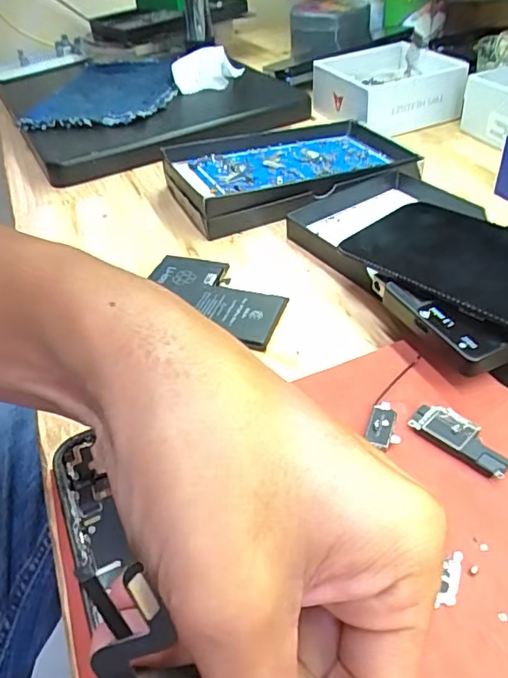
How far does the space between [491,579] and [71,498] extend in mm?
152

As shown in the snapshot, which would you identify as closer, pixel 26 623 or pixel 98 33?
pixel 26 623

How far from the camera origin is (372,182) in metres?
0.367

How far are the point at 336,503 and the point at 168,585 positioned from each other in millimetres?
40

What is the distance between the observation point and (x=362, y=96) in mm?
423

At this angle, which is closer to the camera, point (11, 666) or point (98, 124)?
point (11, 666)

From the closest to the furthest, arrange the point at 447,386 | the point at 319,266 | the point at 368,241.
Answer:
1. the point at 447,386
2. the point at 368,241
3. the point at 319,266

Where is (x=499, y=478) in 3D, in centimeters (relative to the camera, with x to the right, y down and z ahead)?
(9.3, 5.3, 20.1)

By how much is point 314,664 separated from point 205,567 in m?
0.062

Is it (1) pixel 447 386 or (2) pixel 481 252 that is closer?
(1) pixel 447 386

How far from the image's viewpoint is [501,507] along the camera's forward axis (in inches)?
7.62

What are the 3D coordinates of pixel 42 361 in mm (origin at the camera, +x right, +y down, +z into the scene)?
(-61, 6, 152)

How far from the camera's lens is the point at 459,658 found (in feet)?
0.523

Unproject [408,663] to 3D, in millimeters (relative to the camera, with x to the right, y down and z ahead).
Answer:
(38, 79, 130)

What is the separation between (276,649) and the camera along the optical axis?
11.2 cm

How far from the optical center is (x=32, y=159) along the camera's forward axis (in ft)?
1.645

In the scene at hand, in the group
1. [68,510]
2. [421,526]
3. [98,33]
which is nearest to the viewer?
[421,526]

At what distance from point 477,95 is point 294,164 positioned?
161mm

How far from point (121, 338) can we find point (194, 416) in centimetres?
2.8

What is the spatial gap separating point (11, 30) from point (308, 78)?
379 millimetres

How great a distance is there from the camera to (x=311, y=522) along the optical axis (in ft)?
0.388

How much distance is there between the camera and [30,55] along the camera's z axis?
2.056ft

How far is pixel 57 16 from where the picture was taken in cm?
65.8
